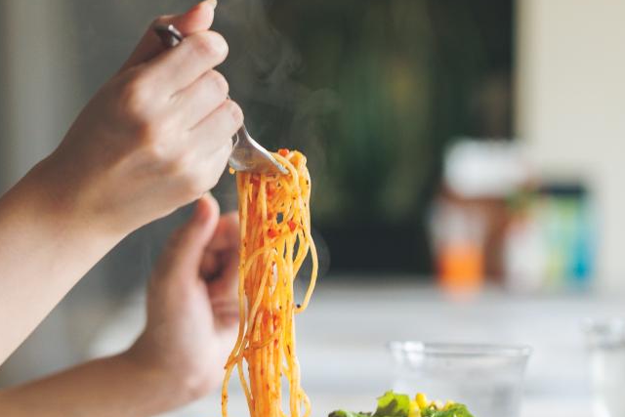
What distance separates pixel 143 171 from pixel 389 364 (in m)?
1.18

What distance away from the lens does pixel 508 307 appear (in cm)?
309

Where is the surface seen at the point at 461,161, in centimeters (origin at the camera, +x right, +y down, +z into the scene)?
(35, -11, 371)

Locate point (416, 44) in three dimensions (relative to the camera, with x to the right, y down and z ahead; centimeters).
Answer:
(28, -44, 422)

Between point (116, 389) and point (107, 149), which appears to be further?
point (116, 389)

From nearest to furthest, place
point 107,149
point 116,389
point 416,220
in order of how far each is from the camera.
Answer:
point 107,149 < point 116,389 < point 416,220

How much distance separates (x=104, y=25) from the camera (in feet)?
14.4

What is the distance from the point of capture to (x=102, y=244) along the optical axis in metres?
1.01

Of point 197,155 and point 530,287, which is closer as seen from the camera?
point 197,155

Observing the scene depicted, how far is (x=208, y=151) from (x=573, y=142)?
2.87m

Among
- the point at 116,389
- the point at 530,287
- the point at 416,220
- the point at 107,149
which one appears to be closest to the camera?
the point at 107,149

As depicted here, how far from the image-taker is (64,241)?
1.00 m

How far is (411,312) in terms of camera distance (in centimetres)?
299

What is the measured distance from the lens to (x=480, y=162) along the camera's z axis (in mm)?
3713

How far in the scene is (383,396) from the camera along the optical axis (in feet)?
3.69

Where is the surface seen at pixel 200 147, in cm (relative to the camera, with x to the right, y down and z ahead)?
(-7, -4, 102)

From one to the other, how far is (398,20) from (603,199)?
79cm

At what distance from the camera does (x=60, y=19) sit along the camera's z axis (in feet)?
14.3

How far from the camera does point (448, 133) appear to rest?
4.30m

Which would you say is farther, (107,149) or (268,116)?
(268,116)

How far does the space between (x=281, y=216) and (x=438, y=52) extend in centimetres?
314

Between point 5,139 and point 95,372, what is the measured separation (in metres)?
3.07

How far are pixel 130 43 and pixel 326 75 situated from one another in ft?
1.92
